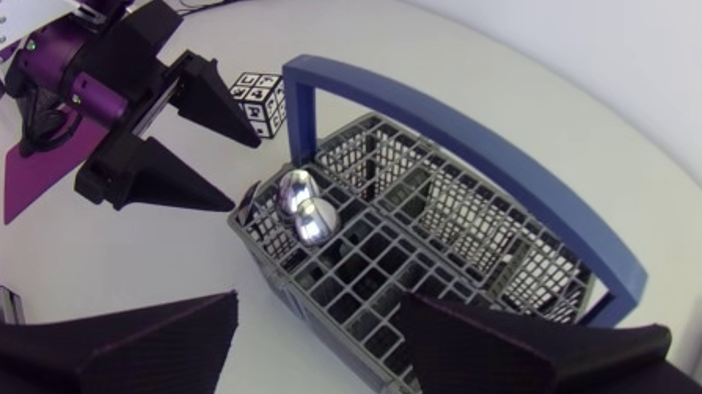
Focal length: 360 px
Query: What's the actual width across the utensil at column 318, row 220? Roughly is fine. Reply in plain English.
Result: My estimate is 28 mm.
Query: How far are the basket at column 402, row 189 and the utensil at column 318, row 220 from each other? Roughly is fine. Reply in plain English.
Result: About 66 mm, straight-line.
